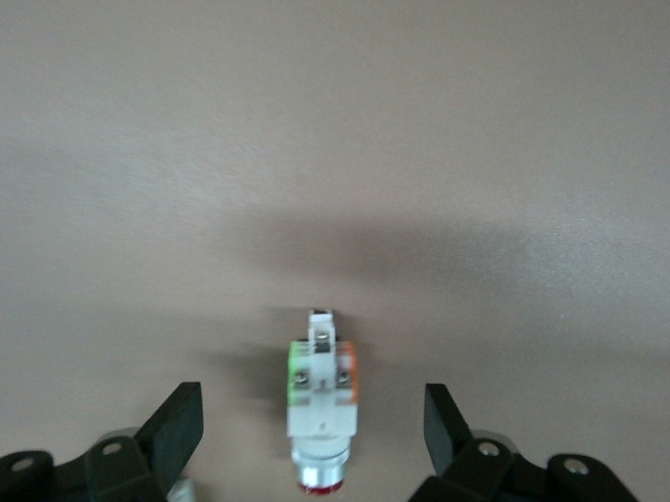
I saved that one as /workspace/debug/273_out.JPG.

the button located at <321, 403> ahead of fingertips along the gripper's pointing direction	15mm
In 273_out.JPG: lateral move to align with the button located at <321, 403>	Right: 3mm
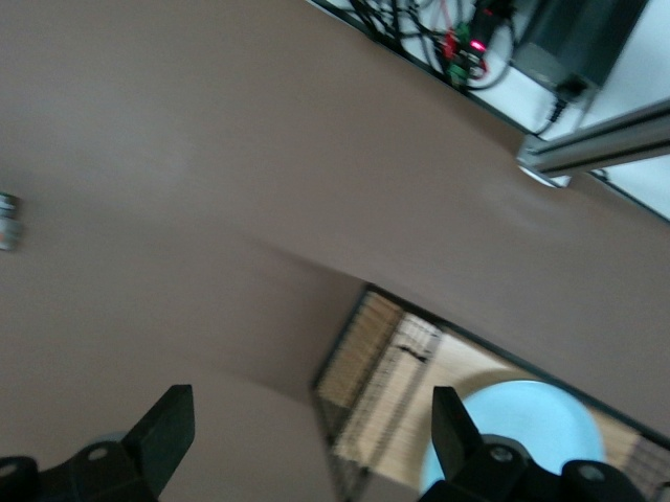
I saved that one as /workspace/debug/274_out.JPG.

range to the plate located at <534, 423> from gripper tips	332mm
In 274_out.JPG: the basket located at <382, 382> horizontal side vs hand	Right
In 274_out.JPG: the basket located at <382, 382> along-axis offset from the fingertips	214mm
